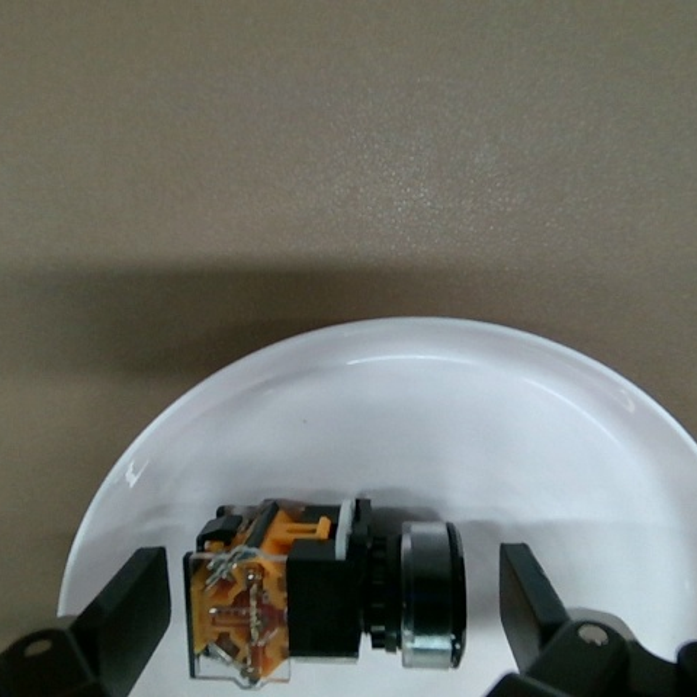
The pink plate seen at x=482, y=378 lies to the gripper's right.
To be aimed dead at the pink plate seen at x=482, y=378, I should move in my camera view up.
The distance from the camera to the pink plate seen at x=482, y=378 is 14.9 centimetres.
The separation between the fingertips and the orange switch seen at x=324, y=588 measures 3.1 centimetres.
